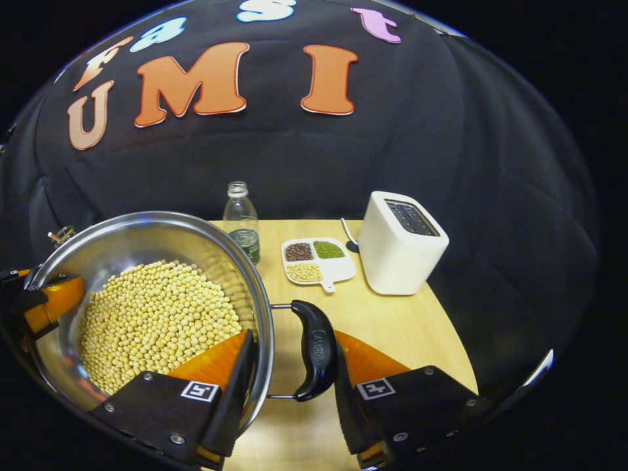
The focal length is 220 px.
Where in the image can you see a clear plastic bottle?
(242,221)

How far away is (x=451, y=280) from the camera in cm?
70.9

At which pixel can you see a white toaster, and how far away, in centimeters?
[402, 252], 32.8 centimeters

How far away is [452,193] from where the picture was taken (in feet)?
2.124

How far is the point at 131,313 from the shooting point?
13.8 cm

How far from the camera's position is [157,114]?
0.353 metres

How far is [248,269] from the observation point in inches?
5.62

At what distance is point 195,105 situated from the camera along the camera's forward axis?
15.18 inches

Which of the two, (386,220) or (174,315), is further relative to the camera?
(386,220)

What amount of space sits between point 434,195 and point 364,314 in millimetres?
599

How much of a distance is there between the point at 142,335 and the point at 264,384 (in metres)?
0.145

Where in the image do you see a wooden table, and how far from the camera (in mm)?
(388, 327), 326 mm

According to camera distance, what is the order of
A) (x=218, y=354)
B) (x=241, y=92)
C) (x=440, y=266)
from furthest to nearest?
(x=440, y=266)
(x=241, y=92)
(x=218, y=354)

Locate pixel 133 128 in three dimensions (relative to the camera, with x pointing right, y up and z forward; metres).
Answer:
(-0.494, 0.362, 0.350)

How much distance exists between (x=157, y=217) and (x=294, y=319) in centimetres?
27.8

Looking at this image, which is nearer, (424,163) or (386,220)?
(386,220)

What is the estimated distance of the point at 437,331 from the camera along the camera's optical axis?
317 millimetres

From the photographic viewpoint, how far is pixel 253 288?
132mm

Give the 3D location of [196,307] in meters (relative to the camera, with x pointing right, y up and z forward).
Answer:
(-0.113, -0.080, 0.170)

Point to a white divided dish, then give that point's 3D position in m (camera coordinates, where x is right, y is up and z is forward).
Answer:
(316, 263), at (0.007, -0.068, 0.440)

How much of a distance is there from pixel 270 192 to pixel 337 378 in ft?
1.997
